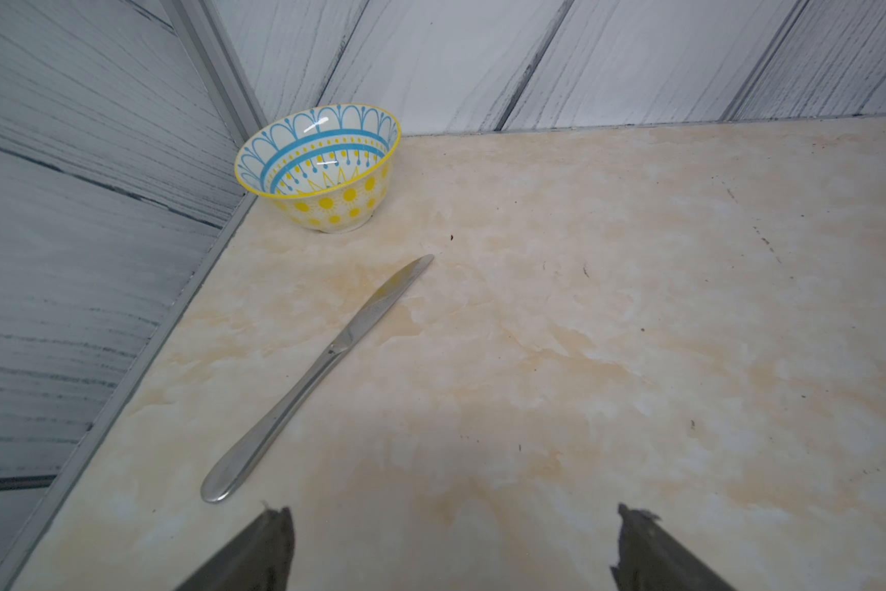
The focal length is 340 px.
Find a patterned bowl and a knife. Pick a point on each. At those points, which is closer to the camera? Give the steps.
Patterned bowl: pixel (314, 160), depth ≈ 29.6 cm
Knife: pixel (242, 457), depth ≈ 17.4 cm
Depths: 17.4 < 29.6
Closer to the camera: knife
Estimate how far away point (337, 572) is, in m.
0.145
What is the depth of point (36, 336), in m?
0.219
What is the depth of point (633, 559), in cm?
8.3
